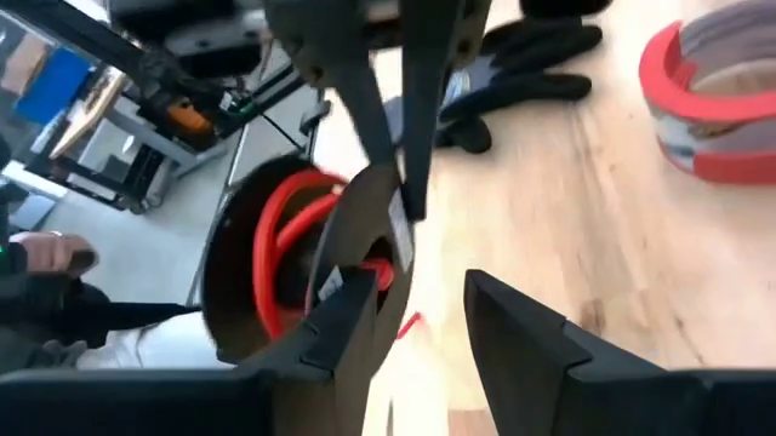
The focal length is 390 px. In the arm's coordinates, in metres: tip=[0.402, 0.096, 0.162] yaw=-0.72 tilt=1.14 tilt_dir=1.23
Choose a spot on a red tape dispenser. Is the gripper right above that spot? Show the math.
Red tape dispenser: pixel (715, 127)
Spot straight below the gripper: (593, 391)
Error right in the picture ≈ 0.100 m
Error up in the picture ≈ 0.094 m
Picture right, in the arm's axes = (cos(yaw), sin(yaw)) = (cos(-0.72), sin(-0.72)) = (0.752, -0.659)
Picture up, in the arm's axes = (-sin(yaw), cos(yaw)) = (0.659, 0.752)
Move = error right × picture right + error up × picture up = 0.100 × (0.752, -0.659) + 0.094 × (0.659, 0.752) = (0.137, 0.005) m
New position = tip + move = (0.402, 0.096) + (0.137, 0.005) = (0.539, 0.101) m
Distance to move = √(0.137² + 0.005²) = 0.137 m
Lined up (within 0.02 m)? 0.137 ≥ 0.02, so no
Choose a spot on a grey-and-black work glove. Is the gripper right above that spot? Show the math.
Grey-and-black work glove: pixel (505, 79)
Spot straight below the gripper: (593, 391)
Error right in the picture ≈ 0.009 m (measured parallel to the ground, though from here the point appears left of the landing spot)
Error up in the picture ≈ 0.240 m
Picture right, in the arm's axes = (cos(yaw), sin(yaw)) = (cos(-0.72), sin(-0.72)) = (0.752, -0.659)
Picture up, in the arm's axes = (-sin(yaw), cos(yaw)) = (0.659, 0.752)
Move = error right × picture right + error up × picture up = 0.009 × (0.752, -0.659) + 0.240 × (0.659, 0.752) = (0.165, 0.175) m
New position = tip + move = (0.402, 0.096) + (0.165, 0.175) = (0.567, 0.271) m
Distance to move = √(0.165² + 0.175²) = 0.241 m
Lined up (within 0.02 m)? 0.241 ≥ 0.02, so no
